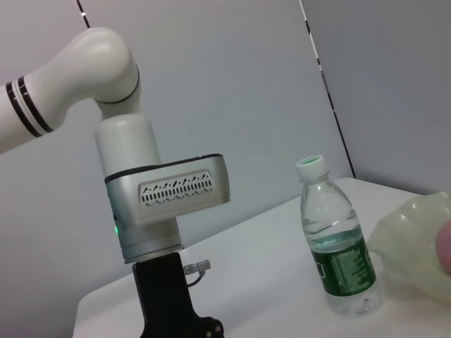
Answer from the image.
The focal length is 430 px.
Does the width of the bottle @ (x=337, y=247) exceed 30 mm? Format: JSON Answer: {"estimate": true}
